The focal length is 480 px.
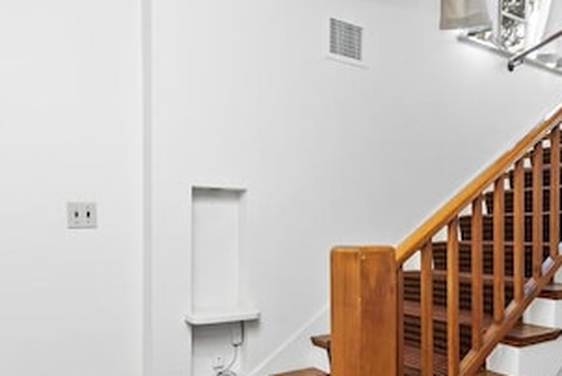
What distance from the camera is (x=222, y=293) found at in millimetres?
2534

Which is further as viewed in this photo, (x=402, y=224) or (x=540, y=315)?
(x=402, y=224)

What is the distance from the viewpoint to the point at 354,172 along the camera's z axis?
297 cm

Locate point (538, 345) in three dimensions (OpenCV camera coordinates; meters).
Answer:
(1.14, 0.70, 2.01)

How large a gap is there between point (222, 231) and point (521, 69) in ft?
10.2

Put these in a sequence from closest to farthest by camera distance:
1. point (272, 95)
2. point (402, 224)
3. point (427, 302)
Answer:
point (427, 302)
point (272, 95)
point (402, 224)

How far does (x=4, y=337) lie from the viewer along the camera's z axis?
209 cm

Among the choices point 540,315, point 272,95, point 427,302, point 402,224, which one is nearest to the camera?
point 427,302

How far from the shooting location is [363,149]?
9.93 ft

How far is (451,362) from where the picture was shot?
1.78 metres

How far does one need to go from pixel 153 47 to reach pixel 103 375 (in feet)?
5.19

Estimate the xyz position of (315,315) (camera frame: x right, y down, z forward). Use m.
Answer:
(0.21, 0.76, 2.74)

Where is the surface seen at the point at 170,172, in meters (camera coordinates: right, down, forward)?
(-0.53, -0.06, 2.35)

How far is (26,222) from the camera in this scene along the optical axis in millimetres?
2179

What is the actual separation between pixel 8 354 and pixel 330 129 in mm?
2000

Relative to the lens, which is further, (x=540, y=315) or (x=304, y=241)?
(x=304, y=241)

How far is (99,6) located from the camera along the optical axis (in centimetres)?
243

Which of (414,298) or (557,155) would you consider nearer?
(557,155)

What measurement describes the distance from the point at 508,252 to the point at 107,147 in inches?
91.7

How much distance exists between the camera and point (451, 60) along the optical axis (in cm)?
359

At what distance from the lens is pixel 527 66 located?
4.20m

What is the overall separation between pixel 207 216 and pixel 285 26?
115cm

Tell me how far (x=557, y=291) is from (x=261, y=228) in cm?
149
